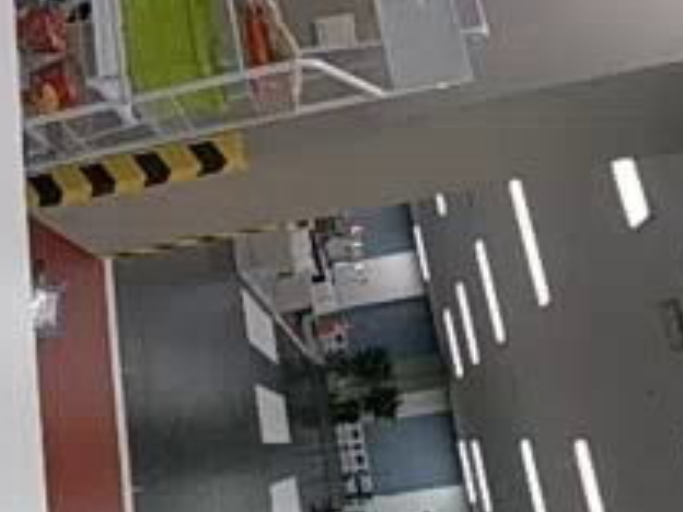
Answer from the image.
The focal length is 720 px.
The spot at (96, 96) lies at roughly 206.1 cm from the camera.
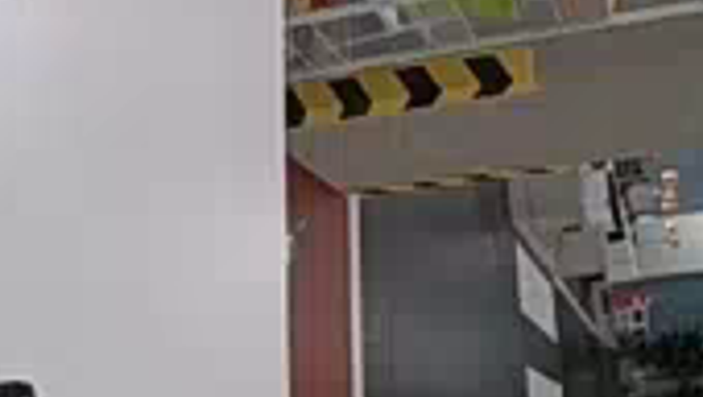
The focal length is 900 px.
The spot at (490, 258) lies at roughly 590.2 cm from the camera.
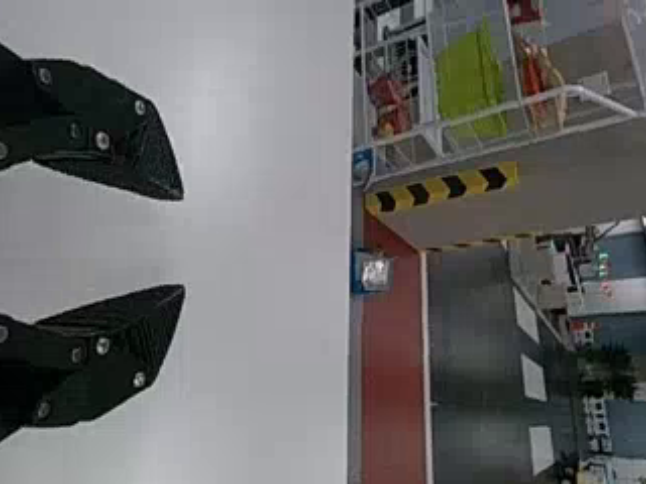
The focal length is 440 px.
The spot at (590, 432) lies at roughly 1139.7 cm from the camera.
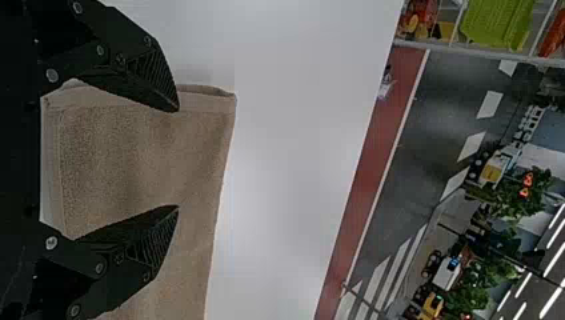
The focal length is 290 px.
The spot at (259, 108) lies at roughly 39.0 cm from the camera.
